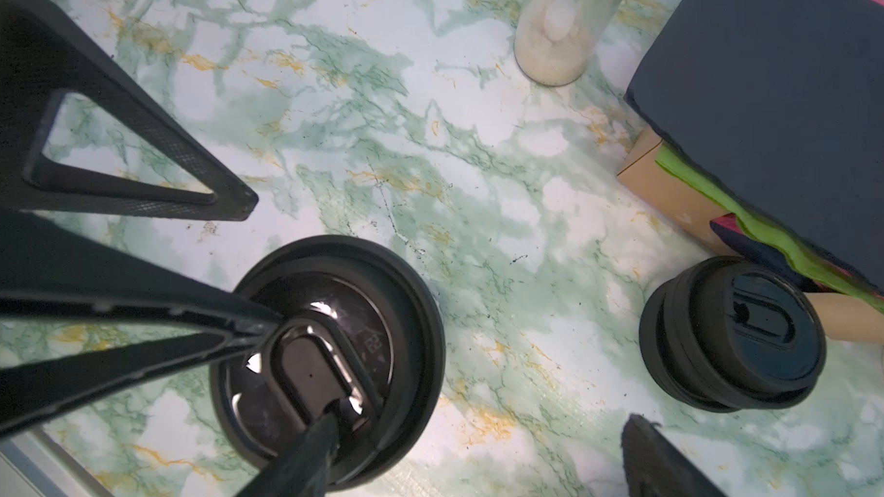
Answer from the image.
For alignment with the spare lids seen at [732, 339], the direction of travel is right.
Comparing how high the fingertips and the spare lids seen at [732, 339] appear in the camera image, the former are lower.
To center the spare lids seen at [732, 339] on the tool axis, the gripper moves 14.4 centimeters to the right and 3.7 centimeters down.
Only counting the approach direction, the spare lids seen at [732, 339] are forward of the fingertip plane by 7.8 centimeters.
